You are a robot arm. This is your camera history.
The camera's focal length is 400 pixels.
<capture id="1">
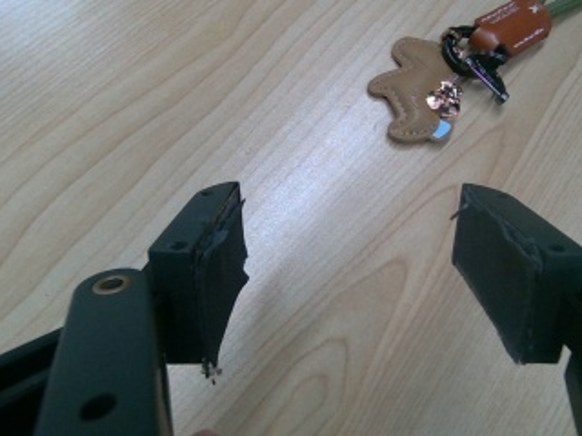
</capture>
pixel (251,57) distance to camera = 18.1cm
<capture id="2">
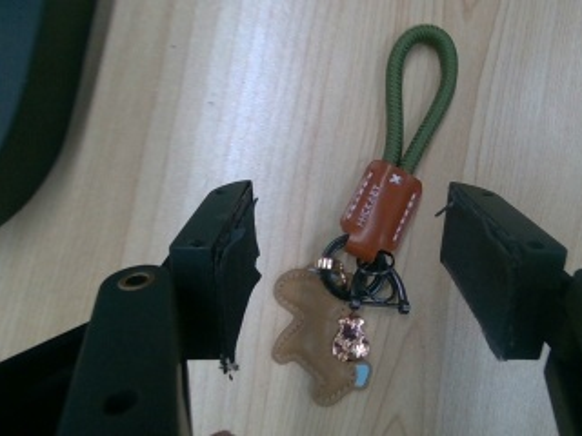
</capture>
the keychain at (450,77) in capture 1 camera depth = 17.1cm
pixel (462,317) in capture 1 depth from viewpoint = 14.0cm
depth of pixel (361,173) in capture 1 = 16.1cm
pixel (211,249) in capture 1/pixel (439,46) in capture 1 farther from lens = pixel (439,46) in capture 1
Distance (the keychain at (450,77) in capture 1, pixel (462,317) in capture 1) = 10.5cm
